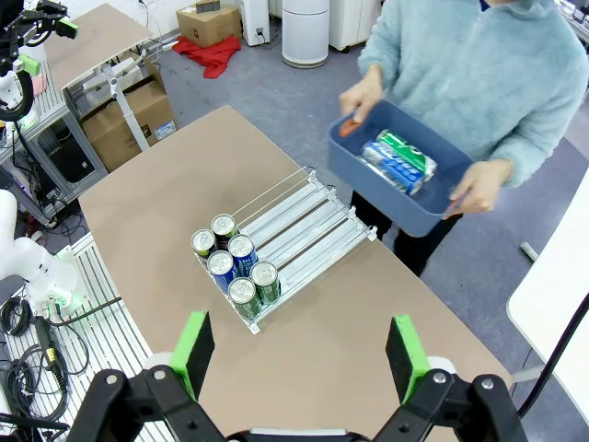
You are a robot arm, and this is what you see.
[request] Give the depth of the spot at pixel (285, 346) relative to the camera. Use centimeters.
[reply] Around 68.8 cm
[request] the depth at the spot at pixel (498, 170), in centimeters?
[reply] Around 55.6 cm
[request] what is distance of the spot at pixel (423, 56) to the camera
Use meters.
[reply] Around 0.606 m
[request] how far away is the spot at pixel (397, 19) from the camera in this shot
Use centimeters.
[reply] Around 63.5 cm
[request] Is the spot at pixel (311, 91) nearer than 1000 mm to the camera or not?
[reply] No
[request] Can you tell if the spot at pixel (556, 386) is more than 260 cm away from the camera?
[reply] No
